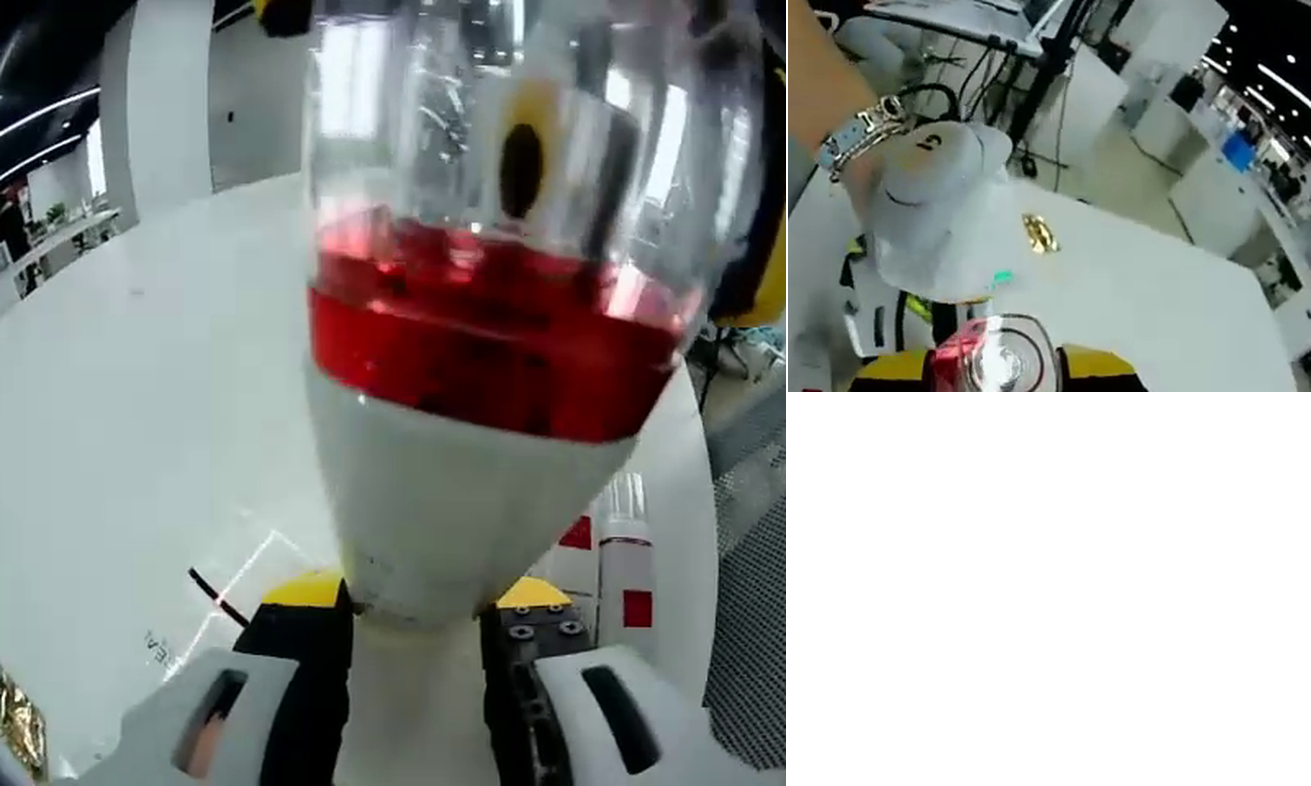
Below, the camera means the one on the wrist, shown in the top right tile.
<question>How much distance separates the camera from the floor at pixel [1125, 170]?</question>
<answer>about 113.8 inches</answer>
<question>Give me the depth of pixel [1214, 379].</question>
<answer>about 15.6 inches</answer>
<question>What is the depth value of pixel [1191, 354]?</question>
<answer>about 16.1 inches</answer>
<question>Estimate the camera's range to pixel [955, 31].</question>
<answer>about 14.3 inches</answer>
<question>Where along the depth axis is pixel [864, 333], counting from the camera?</question>
<answer>about 5.4 inches</answer>
<question>the depth at pixel [995, 369]?</question>
<answer>about 3.1 inches</answer>
<question>For my depth test, please say which of pixel [1102, 77] and pixel [1064, 340] is the farther object.</question>
<answer>pixel [1102, 77]</answer>
<question>distance from pixel [955, 31] to pixel [1064, 340]?</question>
<answer>about 16.4 inches</answer>
